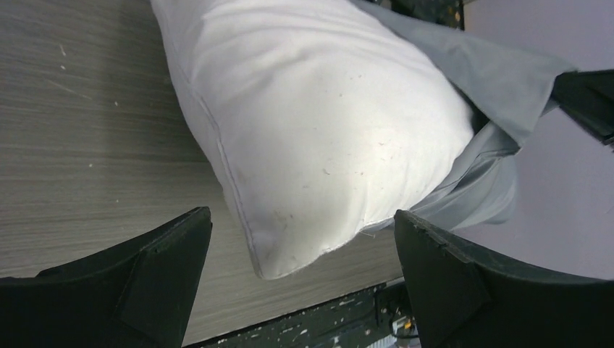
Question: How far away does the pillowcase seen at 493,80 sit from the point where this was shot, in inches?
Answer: 11.6 in

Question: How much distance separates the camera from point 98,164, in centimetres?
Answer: 32.9 cm

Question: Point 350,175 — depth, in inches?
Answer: 7.0 in

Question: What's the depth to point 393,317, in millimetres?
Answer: 637 mm

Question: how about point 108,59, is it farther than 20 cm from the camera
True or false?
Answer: true

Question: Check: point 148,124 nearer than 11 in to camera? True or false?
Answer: false

